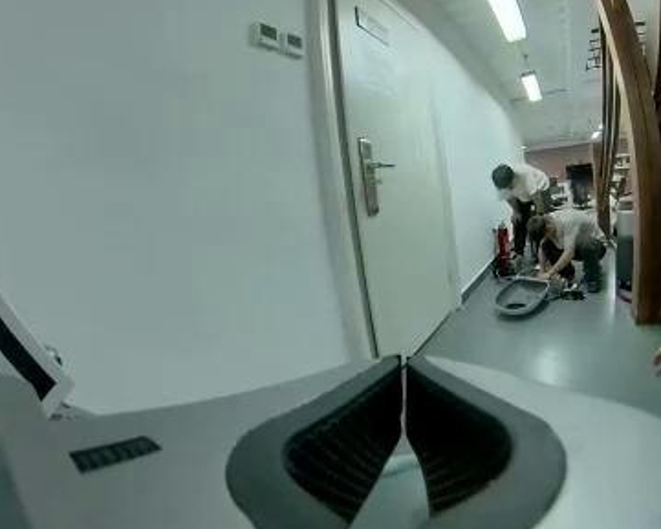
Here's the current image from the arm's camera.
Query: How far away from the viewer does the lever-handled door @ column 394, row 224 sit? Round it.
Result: 1.4 meters, roughly.
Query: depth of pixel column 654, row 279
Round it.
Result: I'd estimate 0.9 meters.
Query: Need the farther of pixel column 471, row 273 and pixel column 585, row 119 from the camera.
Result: My answer is pixel column 585, row 119.
